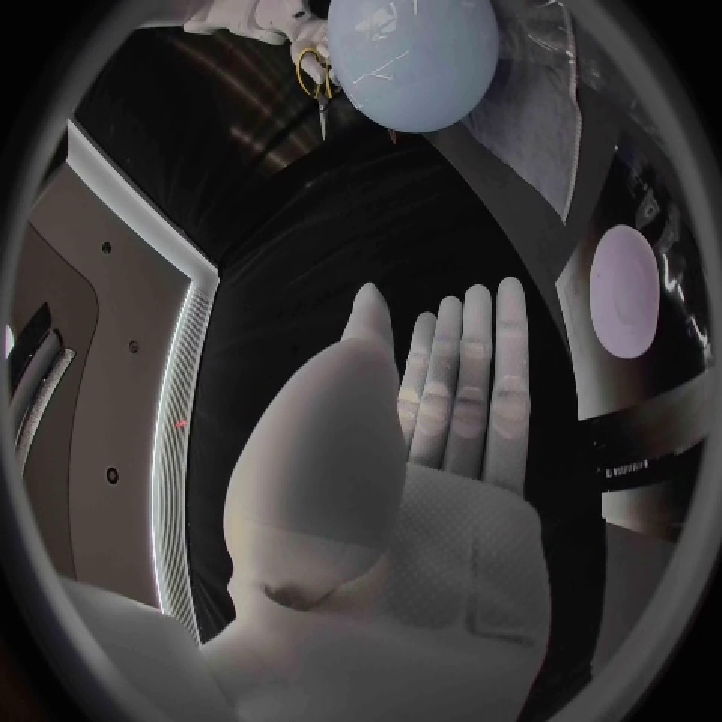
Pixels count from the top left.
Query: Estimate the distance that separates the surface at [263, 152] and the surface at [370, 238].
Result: roughly 84.7 cm
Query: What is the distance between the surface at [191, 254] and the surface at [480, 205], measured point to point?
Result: roughly 178.0 cm
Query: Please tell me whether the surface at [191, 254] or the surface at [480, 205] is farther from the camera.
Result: the surface at [191, 254]
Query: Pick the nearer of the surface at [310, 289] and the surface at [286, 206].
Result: the surface at [310, 289]
